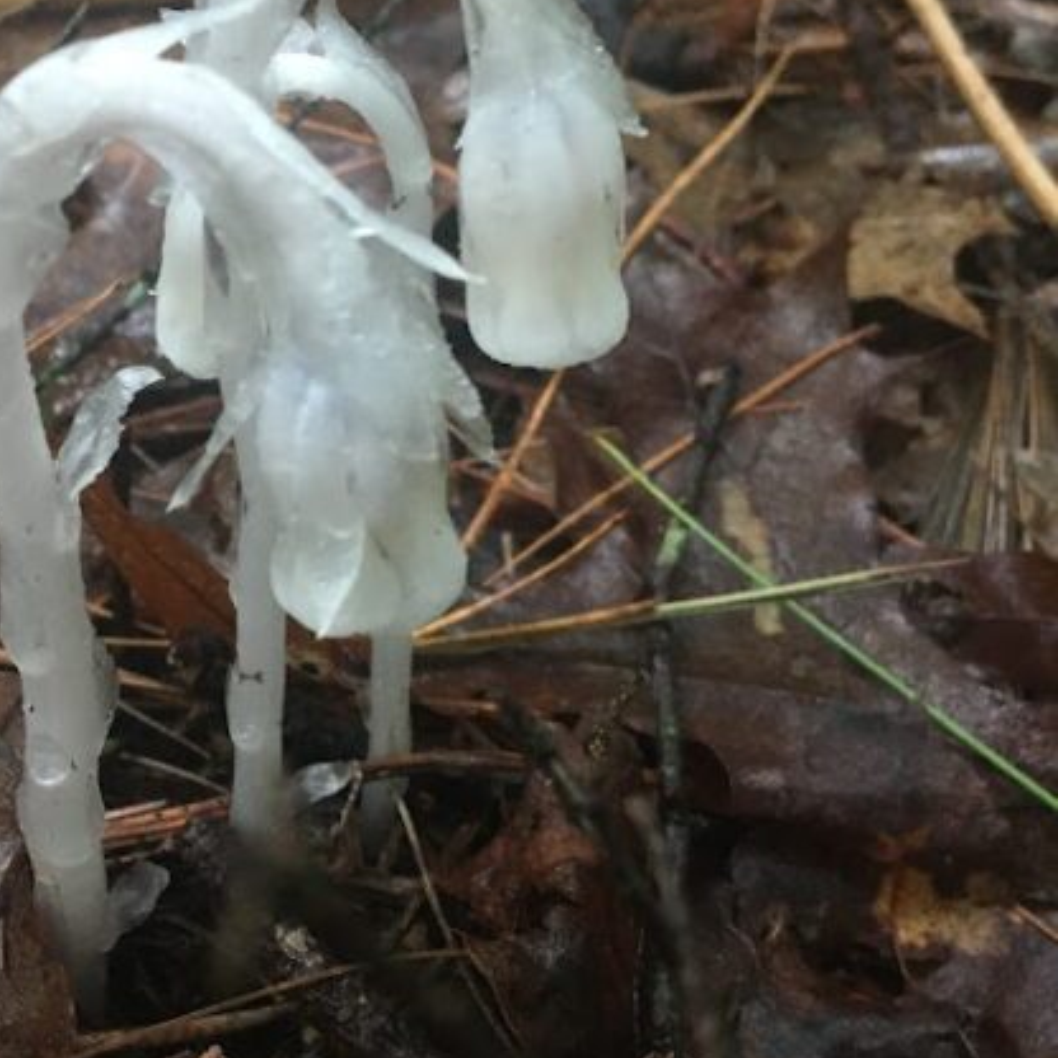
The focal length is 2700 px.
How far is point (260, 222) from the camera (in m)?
0.271
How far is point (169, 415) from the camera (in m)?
0.443
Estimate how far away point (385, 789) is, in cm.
36.8
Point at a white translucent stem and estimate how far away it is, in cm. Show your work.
Location: (283, 415)
Opposite edges: (100, 965), (184, 64)
Apparent span = sqrt((184 - 100)^2 + (965 - 64)^2) = 905 px
Physical span ≈ 9.3 cm
Distance = focal length * physical span / apparent span = 2700 * 9.3 / 905 = 27.7 cm
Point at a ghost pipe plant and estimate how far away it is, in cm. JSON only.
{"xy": [502, 138], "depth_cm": 29.6}
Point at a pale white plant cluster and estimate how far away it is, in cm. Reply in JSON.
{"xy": [281, 321], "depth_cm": 27.2}
